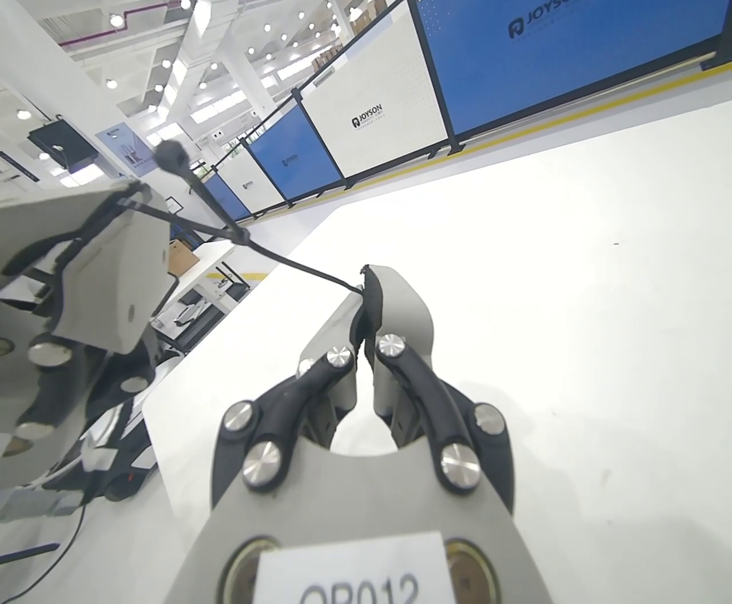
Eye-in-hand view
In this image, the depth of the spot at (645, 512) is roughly 11.5 centimetres.
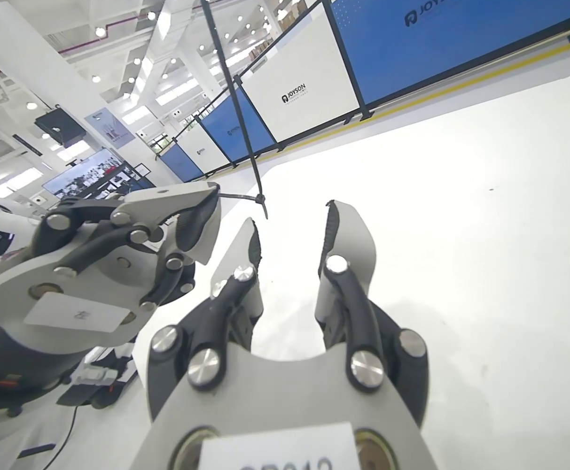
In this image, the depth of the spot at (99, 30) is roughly 391.4 centimetres.
